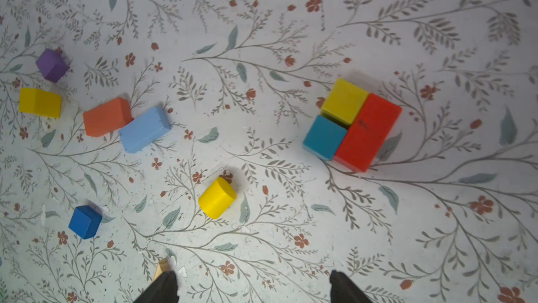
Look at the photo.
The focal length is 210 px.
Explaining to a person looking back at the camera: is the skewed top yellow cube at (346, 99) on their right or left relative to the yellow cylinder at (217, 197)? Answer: Left
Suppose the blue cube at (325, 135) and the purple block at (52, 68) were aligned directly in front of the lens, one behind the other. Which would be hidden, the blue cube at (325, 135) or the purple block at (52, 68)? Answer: The purple block
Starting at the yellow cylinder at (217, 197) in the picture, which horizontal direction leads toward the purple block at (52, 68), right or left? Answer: Left
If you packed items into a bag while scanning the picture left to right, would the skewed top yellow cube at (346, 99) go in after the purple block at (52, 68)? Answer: Yes
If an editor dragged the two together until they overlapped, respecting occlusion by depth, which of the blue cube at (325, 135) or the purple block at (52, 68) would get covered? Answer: The purple block
